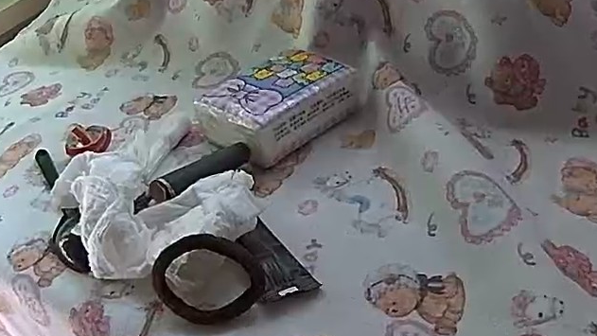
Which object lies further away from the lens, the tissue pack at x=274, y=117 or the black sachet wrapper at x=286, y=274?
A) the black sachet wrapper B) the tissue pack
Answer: B
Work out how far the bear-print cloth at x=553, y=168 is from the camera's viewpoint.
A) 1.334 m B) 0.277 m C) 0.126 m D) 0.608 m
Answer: B
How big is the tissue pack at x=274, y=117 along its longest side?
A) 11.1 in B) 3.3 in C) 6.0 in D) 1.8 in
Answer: B
